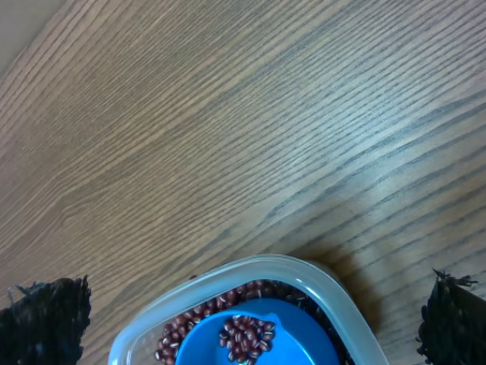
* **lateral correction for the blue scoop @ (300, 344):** right
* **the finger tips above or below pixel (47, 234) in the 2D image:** below
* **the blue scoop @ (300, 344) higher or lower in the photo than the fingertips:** lower
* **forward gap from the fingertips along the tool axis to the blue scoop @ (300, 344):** 1.8 in
